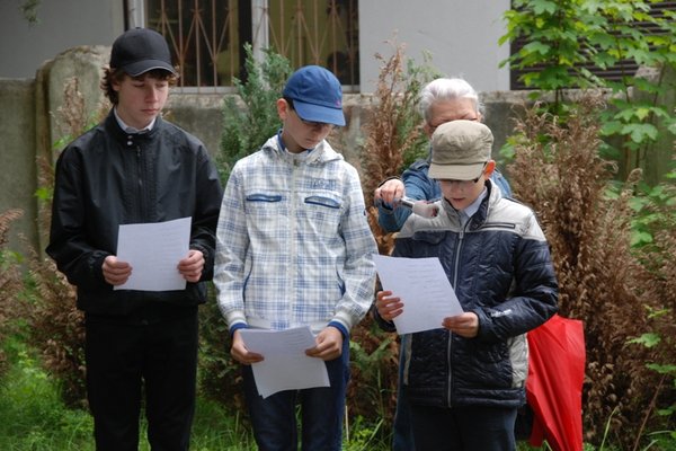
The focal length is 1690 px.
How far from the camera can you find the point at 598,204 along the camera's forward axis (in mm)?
8408

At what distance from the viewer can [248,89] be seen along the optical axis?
8815 mm

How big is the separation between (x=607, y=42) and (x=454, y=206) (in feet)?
19.0

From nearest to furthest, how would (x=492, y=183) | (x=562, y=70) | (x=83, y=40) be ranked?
(x=492, y=183) < (x=562, y=70) < (x=83, y=40)

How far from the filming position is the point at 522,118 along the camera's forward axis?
436 inches

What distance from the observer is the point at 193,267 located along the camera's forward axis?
6188 mm

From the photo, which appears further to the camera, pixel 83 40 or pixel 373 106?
pixel 83 40

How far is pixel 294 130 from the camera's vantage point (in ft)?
20.4

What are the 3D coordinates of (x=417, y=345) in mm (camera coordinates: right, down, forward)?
(275, 415, 5830)

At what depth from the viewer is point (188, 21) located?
1291cm

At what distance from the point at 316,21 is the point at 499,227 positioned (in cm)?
745

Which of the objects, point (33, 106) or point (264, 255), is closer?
point (264, 255)

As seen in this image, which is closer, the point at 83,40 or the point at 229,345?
the point at 229,345

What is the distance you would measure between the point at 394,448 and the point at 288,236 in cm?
108

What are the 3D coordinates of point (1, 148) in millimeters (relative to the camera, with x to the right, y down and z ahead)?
(-2448, -562, 12281)

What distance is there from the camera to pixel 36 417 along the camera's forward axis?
9.42m

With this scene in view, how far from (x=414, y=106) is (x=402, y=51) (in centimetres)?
44

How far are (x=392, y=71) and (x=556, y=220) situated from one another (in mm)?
1243

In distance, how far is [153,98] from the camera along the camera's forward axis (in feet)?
20.9

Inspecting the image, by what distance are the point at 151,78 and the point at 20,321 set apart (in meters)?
3.84

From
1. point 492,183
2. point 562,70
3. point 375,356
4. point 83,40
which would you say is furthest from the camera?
point 83,40

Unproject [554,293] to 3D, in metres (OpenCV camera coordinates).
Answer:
(0.74, 0.23, 5.72)

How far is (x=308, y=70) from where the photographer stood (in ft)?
20.6
